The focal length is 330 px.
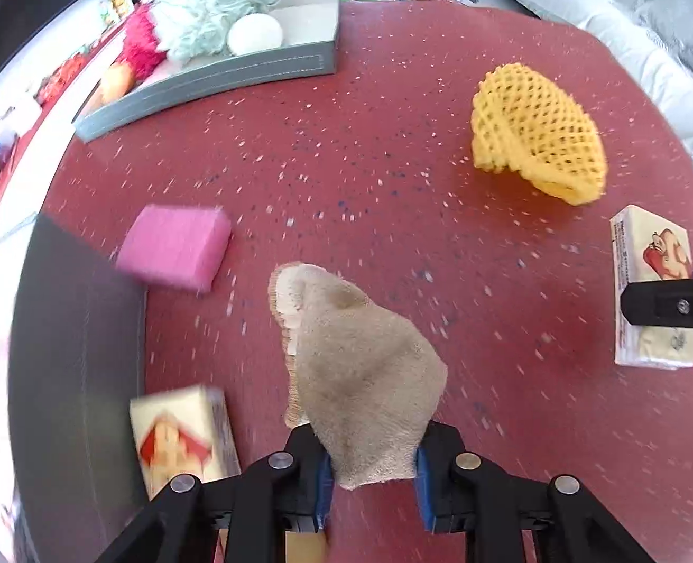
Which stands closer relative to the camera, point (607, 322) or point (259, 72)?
point (607, 322)

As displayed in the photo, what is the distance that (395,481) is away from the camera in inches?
5.40

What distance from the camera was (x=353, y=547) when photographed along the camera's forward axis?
0.410 ft

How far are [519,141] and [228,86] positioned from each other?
0.836 ft

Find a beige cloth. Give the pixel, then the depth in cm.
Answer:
[356,367], 8.4 cm

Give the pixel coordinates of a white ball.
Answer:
(256, 33)

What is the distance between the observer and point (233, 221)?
198 millimetres

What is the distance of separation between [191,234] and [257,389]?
0.097 meters

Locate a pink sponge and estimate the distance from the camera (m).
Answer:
(177, 252), 0.175 m

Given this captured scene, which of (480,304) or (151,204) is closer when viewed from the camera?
(480,304)

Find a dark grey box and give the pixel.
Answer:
(75, 355)

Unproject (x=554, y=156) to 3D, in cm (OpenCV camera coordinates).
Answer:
(12.7, -8.2, 16.4)

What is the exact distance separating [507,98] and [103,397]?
286 millimetres

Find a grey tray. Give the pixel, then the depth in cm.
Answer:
(213, 77), 25.1 cm

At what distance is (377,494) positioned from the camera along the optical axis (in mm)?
136

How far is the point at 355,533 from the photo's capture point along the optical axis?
0.128m

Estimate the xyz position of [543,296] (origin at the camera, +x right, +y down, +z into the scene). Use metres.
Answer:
(0.114, 0.007, 0.166)

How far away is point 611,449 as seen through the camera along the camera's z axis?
0.417 feet

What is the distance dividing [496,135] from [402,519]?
0.215 meters

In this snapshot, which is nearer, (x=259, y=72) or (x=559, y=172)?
(x=559, y=172)

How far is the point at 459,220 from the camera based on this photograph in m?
0.187

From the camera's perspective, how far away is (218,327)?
0.569ft
